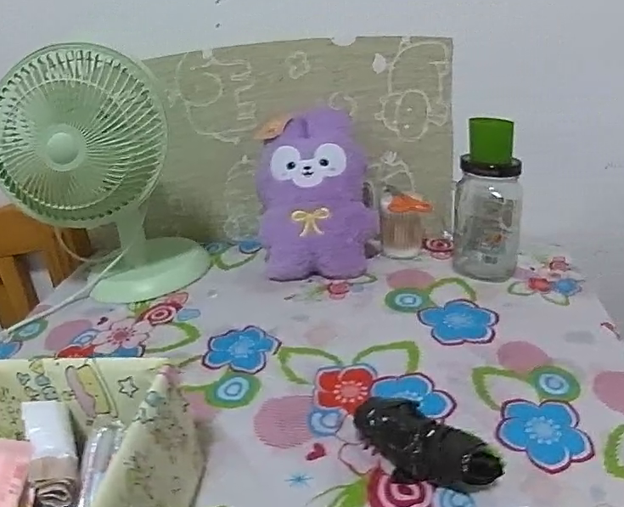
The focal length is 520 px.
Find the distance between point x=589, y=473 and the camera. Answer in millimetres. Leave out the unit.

315

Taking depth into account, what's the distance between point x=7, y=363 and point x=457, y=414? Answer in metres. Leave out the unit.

0.347

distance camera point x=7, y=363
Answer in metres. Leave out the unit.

0.328

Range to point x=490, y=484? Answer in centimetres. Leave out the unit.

31.7

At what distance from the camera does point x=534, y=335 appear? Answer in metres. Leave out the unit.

0.488

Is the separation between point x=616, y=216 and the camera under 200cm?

Yes

